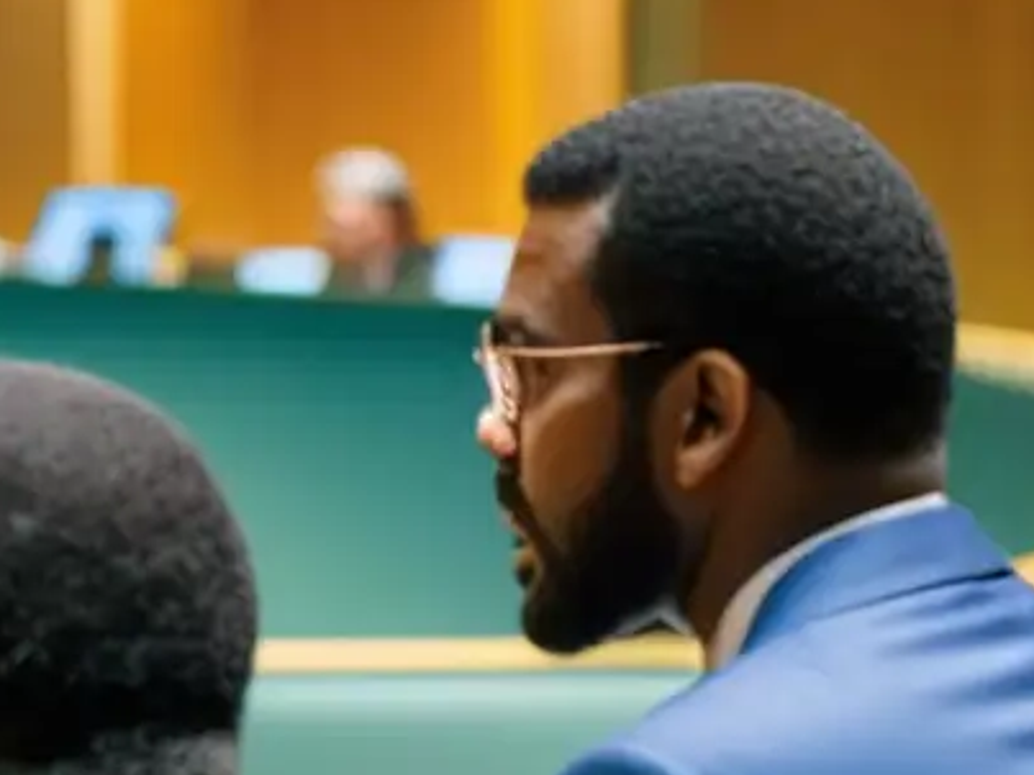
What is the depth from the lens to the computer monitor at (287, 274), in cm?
1087.5
